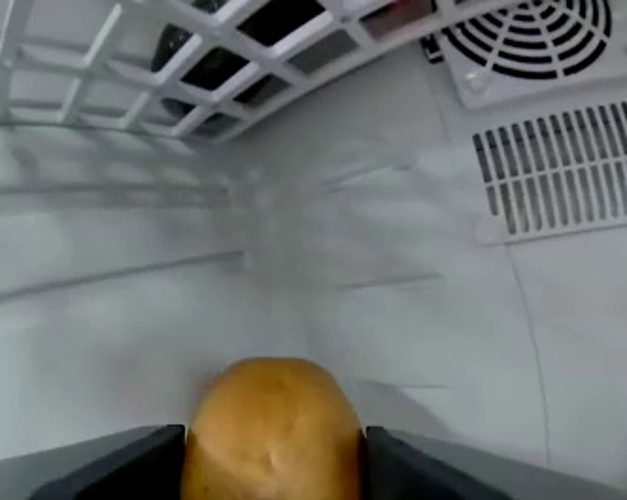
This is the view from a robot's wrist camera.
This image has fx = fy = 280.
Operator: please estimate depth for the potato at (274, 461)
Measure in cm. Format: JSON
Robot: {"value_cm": 6}
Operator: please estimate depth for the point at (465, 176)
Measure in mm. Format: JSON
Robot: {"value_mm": 121}
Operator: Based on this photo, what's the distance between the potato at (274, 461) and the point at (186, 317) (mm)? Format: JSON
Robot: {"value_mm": 90}
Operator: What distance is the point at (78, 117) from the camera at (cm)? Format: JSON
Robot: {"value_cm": 10}
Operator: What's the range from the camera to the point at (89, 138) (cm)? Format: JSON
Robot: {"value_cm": 10}
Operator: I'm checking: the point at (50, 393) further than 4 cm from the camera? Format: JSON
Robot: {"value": true}
